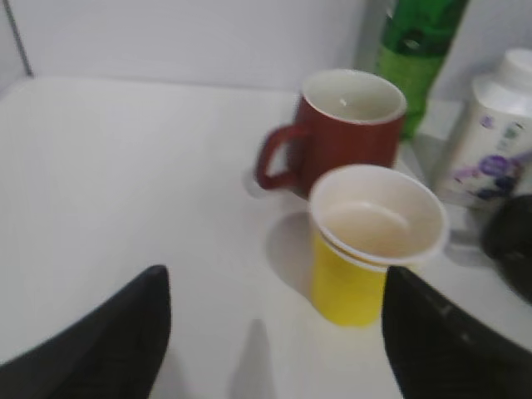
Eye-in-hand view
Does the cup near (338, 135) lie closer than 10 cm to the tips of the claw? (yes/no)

No.

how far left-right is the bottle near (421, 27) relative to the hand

11.9 cm right, roughly.

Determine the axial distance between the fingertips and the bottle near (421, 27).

It's 24.9 cm.

